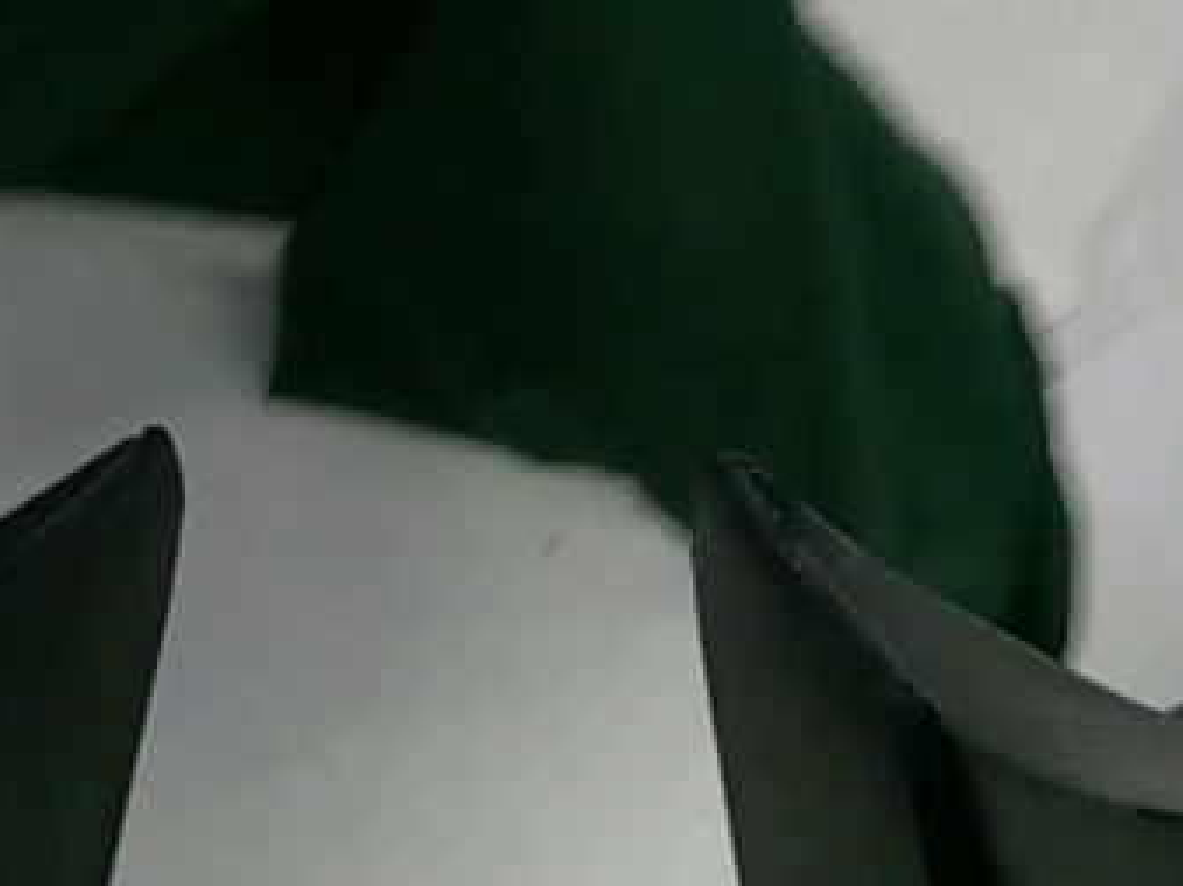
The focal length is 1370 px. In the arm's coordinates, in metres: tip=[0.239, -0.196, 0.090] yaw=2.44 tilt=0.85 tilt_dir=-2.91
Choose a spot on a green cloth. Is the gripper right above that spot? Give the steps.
Green cloth: at (442, 5)
Spot straight below the gripper: (168, 329)
Gap right in the image ≈ 0.026 m
Gap up in the image ≈ 0.050 m
Image right, in the arm's axes = (cos(yaw), sin(yaw)) = (cos(2.44), sin(2.44)) = (-0.764, 0.645)
Image up, in the arm's axes = (-sin(yaw), cos(yaw)) = (-0.645, -0.764)
Move = gap right * image right + gap up * image up = 0.026 * (-0.764, 0.645) + 0.050 * (-0.645, -0.764) = (-0.052, -0.021) m
Target = tip + move = (0.239, -0.196) + (-0.052, -0.021) = (0.187, -0.217) m
Length of the move = sqrt((-0.052)^2 + (-0.021)^2) = 0.056 m
Lined up (within 0.02 m)? 0.056 >= 0.02, so no
